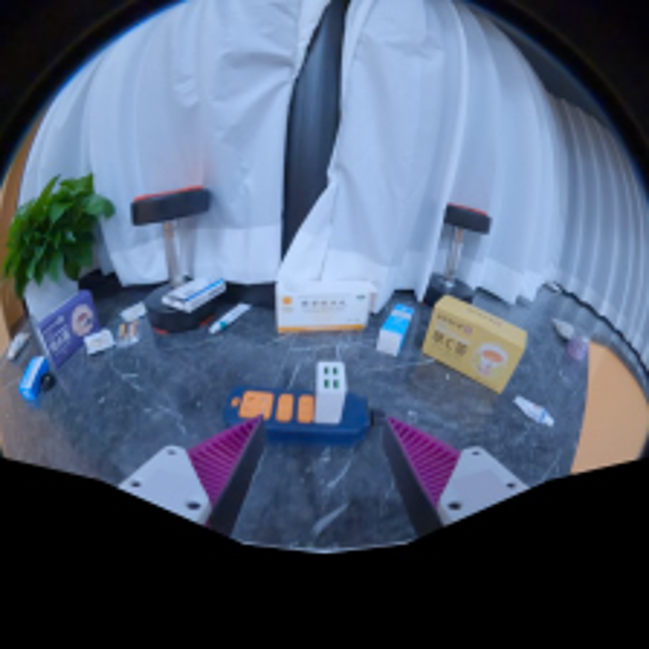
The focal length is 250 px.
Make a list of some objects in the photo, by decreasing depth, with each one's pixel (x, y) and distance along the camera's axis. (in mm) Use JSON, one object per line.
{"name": "black stand", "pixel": [438, 288], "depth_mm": 600}
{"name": "white tube", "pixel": [233, 314], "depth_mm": 502}
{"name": "small white box", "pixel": [137, 311], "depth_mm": 489}
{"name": "small white box", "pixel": [331, 305], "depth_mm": 460}
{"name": "small white box", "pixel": [195, 294], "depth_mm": 419}
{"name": "blue white box", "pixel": [392, 334], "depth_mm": 416}
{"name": "black stand", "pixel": [163, 320], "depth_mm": 414}
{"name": "yellow box", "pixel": [465, 337], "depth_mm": 366}
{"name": "blue power strip", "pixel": [282, 412], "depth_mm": 268}
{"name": "small white box", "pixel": [331, 386], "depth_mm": 241}

